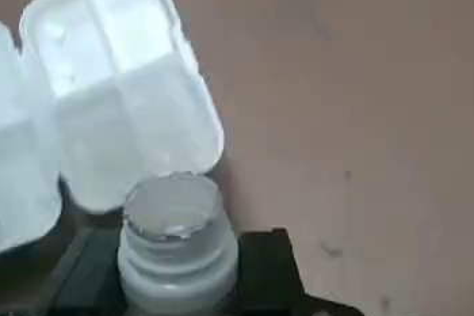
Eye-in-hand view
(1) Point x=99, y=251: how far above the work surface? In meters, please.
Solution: 0.120 m
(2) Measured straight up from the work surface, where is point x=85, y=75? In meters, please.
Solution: 0.015 m
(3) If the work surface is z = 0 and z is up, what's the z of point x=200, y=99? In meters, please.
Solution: 0.025 m
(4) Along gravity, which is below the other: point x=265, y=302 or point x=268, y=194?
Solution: point x=268, y=194
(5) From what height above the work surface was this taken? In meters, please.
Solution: 0.259 m
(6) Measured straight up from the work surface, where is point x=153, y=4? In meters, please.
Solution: 0.020 m
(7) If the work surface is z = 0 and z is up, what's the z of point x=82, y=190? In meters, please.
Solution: 0.016 m
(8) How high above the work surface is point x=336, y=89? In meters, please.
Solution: 0.000 m
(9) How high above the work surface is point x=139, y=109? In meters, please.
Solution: 0.020 m
